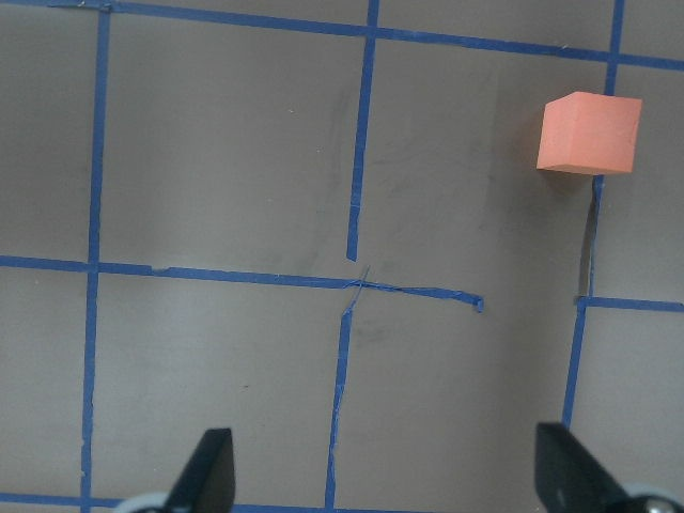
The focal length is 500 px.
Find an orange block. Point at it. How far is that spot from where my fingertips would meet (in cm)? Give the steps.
Where the fingertips would meet: at (381, 436), depth ≈ 16.0 cm
Orange block: at (588, 133), depth ≈ 42.5 cm
Forward = object depth - fingertip depth = 42.5 - 16.0 = 26.5 cm
Right of the fingertips ≈ 19.8 cm
Down from the fingertips ≈ -16.5 cm
Total distance = √(forward² + right² + down²) = √(26.5² + 19.8² + (-16.5)²) = 37.0 cm
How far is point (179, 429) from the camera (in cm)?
49.3
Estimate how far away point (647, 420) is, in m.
0.519
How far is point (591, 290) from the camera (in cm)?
50.0
